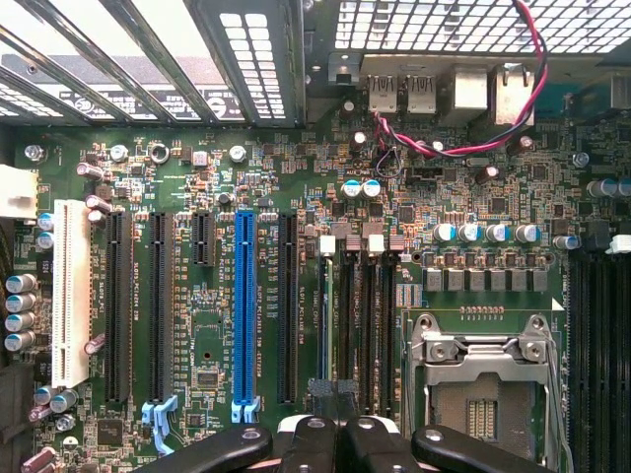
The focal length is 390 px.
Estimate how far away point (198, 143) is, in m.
0.193
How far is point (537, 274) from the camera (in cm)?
18.9
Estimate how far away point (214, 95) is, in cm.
16.1
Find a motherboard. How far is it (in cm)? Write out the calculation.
Position in the image: (233, 276)
Edge pixels: (34, 287), (568, 282)
Apparent span = sqrt((568 - 34)^2 + (287 - 282)^2) = 534 px
Actual span ≈ 26.7 cm
Distance from the camera = focal length * actual span / apparent span = 390 * 26.7 / 534 = 19.5 cm
